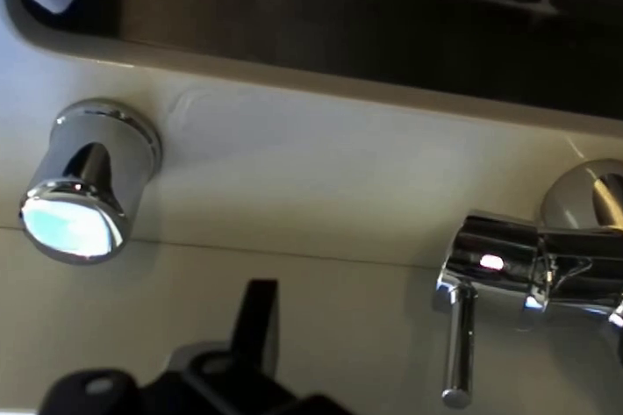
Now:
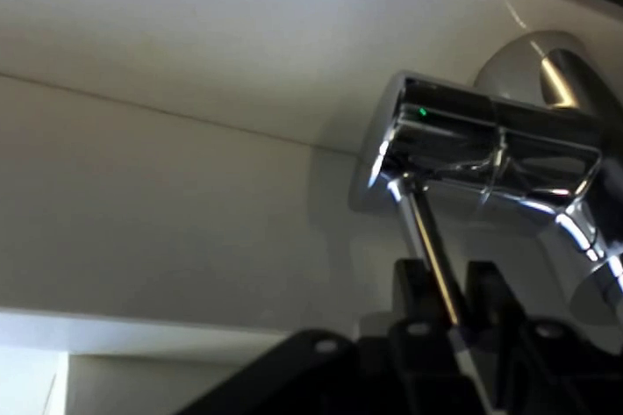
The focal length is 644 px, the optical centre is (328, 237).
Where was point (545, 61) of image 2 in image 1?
[597, 184]
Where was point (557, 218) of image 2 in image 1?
[610, 317]
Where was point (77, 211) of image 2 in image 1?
hidden
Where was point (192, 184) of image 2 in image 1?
[324, 310]
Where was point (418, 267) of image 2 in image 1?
moved
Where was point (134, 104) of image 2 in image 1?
[278, 252]
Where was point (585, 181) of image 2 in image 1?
out of view
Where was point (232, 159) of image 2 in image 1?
[352, 286]
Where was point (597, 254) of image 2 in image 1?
out of view
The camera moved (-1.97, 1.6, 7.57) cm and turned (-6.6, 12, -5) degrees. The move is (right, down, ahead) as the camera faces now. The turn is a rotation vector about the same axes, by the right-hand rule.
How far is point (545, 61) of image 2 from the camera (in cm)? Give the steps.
Same point in image 1: (597, 184)
Lens distortion: small
With the camera's turn undone = (597, 184) rotated by (6.6, -12, 5) degrees = (458, 131)
Parallax in x = 458 - 545 = -87 px
Pixels from centre = 458 - 328 = 130 px
Depth = (focal length · move right - pixels from centre · move ahead) / parallax = (644 · (-1.97) - 130 · 7.57) / (-87) = (-1268.68 - 984.1) / (-87) = -2252.78 / (-87) = 25.9 cm
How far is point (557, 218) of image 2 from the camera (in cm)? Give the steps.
Same point in image 1: (610, 317)
Lens distortion: small
With the camera's turn undone = (610, 317) rotated by (6.6, -12, 5) degrees = (455, 256)
Parallax in x = 455 - 557 = -102 px
Pixels from centre = 455 - 328 = 127 px
Depth = (focal length · move right - pixels from centre · move ahead) / parallax = (644 · (-1.97) - 127 · 7.57) / (-102) = (-1268.68 - 961.39) / (-102) = -2230.07 / (-102) = 21.9 cm
